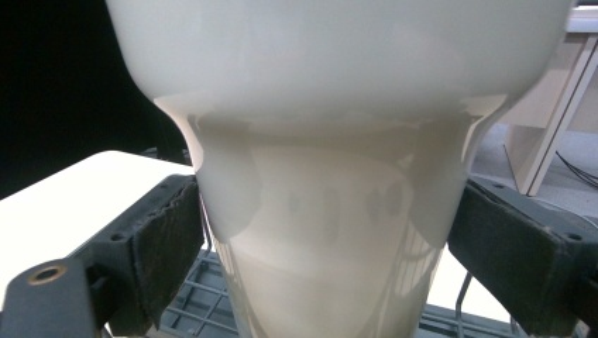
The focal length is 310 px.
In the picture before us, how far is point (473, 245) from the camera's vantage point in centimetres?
8.4

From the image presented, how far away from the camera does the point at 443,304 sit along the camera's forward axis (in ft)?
0.752

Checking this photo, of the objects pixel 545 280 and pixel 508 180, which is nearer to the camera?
pixel 545 280

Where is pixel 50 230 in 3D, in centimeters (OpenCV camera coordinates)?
(-25.9, 6.4, 31.8)

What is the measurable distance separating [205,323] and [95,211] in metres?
0.230

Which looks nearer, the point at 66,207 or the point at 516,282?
the point at 516,282

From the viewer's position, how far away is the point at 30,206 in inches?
13.89

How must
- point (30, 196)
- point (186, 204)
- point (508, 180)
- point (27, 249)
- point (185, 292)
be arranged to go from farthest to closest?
point (508, 180), point (30, 196), point (27, 249), point (185, 292), point (186, 204)

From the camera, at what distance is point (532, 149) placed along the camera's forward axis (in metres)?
1.372

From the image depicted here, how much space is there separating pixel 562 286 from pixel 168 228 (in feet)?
0.290

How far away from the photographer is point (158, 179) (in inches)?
15.45

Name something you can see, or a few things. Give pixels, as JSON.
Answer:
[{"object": "basket", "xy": [205, 296]}, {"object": "cup", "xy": [332, 175]}]

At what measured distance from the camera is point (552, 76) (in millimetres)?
1154

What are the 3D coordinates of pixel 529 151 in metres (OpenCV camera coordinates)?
(1.061, -0.080, 1.396)

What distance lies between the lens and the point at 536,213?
0.071m

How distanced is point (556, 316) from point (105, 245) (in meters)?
0.096

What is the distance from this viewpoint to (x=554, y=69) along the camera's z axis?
3.740ft

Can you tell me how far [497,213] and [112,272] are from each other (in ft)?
0.292
